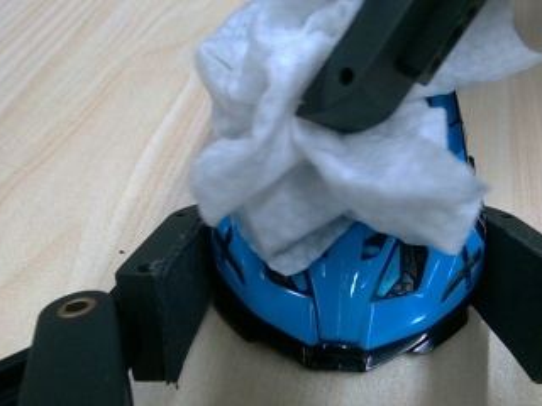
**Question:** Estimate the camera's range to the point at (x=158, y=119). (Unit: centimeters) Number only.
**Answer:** 13.9

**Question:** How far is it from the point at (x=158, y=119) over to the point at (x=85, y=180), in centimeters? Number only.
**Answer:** 3.3

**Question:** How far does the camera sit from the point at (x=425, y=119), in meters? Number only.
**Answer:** 0.060

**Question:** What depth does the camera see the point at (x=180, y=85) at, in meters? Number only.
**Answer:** 0.147

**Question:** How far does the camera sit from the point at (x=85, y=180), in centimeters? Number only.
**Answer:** 12.8

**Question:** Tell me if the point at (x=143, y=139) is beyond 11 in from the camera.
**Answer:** Nope.

